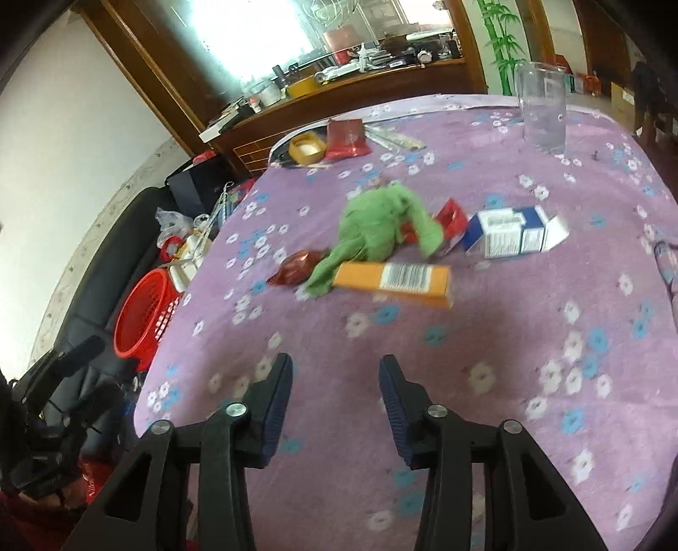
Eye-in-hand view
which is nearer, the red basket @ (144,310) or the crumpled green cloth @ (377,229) crumpled green cloth
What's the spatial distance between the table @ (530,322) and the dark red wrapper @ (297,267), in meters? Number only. 0.252
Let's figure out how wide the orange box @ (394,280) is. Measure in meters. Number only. 0.027
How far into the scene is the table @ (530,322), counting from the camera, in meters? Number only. 0.182
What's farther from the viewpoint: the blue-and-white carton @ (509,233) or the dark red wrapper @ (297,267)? dark red wrapper
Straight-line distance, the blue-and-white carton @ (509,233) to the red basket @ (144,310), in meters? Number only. 0.707
